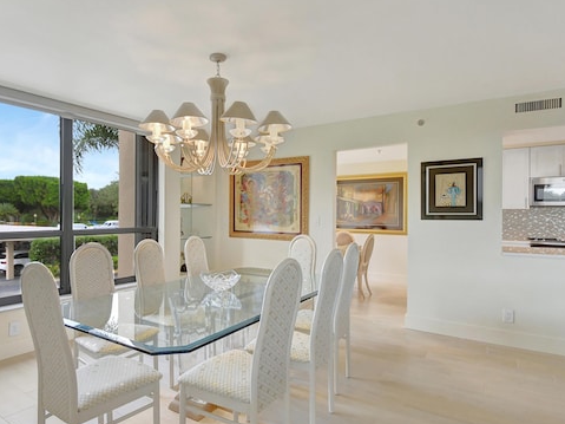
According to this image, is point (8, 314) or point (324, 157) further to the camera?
point (324, 157)

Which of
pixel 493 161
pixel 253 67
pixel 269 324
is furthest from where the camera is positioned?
pixel 493 161

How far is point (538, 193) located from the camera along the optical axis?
189 inches

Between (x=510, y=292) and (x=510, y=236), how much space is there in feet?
6.97

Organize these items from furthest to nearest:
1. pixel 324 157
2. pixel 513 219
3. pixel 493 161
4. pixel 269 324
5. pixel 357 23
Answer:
pixel 513 219 > pixel 324 157 > pixel 493 161 > pixel 357 23 > pixel 269 324

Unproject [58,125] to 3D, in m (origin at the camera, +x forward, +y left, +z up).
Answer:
(3.40, 2.29, 0.88)

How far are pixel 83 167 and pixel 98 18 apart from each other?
2.20 metres

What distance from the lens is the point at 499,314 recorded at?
141 inches

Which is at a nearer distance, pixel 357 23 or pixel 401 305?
pixel 357 23

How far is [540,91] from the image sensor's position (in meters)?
3.30

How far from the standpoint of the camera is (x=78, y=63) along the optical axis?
95.6 inches

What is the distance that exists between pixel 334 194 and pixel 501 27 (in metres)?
2.55

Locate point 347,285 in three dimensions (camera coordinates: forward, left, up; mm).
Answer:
(2599, -459, -523)

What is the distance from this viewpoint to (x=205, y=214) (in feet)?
17.4

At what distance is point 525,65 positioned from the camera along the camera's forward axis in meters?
2.69

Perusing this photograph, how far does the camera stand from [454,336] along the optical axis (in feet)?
12.2

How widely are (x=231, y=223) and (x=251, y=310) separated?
3.07 meters

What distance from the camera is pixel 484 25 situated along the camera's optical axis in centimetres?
208

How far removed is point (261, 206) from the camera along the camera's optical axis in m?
4.99

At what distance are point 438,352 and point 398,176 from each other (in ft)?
13.1

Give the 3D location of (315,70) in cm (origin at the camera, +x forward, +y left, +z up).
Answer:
(269, -25, 109)

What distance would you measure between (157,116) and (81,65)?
81cm

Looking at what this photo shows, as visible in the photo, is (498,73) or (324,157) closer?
(498,73)
